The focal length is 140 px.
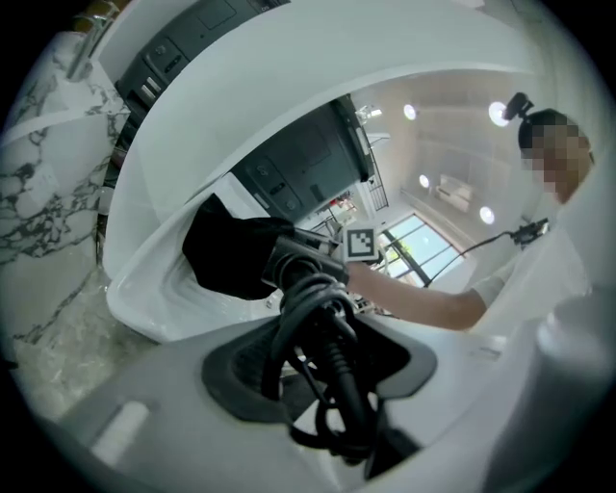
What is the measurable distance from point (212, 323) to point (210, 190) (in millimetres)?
312

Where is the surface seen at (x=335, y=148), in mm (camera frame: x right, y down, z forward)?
(104, -470, 626)

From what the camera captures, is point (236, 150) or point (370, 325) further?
point (236, 150)

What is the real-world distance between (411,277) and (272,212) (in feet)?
19.248

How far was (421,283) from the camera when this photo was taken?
4.551 metres

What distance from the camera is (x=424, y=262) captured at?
4.832m

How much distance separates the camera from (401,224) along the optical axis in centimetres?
620.1

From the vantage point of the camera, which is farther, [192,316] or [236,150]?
[236,150]

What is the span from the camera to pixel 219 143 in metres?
0.222

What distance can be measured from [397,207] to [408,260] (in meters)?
2.817

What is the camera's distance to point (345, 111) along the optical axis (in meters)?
0.477

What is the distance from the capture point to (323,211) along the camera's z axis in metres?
4.422

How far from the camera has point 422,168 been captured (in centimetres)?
489.3

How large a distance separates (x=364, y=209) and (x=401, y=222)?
6.290 feet

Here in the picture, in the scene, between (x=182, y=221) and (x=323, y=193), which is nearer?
(x=182, y=221)

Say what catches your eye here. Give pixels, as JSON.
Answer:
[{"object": "hair dryer", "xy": [231, 252]}]

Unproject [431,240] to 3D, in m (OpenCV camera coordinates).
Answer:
(4.865, -0.210, 5.055)

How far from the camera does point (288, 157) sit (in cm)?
60.9
